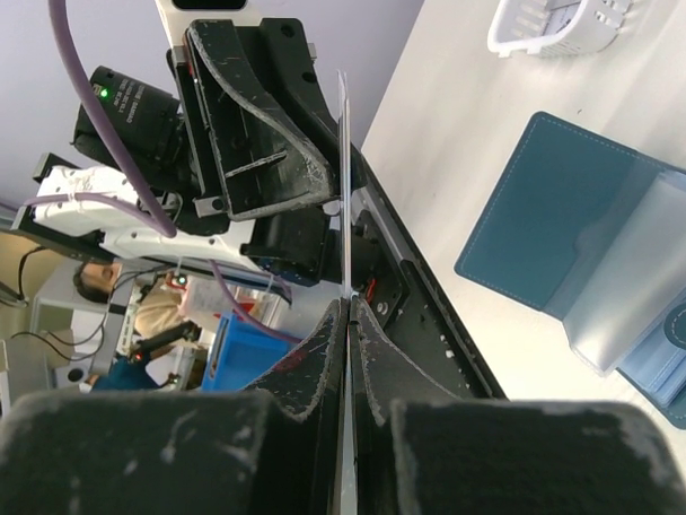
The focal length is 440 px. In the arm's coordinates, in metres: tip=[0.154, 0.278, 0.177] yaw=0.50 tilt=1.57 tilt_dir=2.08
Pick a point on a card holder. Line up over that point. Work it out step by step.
Card holder: pixel (592, 233)
Going straight down, the gripper lands at: (649, 386)
Error right in the picture ~ 0.011 m, after correcting for the viewing angle (in raw pixels, the point is left of the landing spot)
Error up in the picture ~ 0.081 m
Picture right, in the arm's axes = (cos(yaw), sin(yaw)) = (cos(0.50), sin(0.50)) = (0.878, 0.479)
Picture up, in the arm's axes = (-sin(yaw), cos(yaw)) = (-0.479, 0.878)
Move = error right * picture right + error up * picture up = 0.011 * (0.878, 0.479) + 0.081 * (-0.479, 0.878) = (-0.029, 0.076) m
Goal = tip + move = (0.154, 0.278) + (-0.029, 0.076) = (0.125, 0.354) m
Length of the move = sqrt((-0.029)**2 + 0.076**2) = 0.081 m
Already lined up (within 0.02 m)? 0.081 >= 0.02, so no
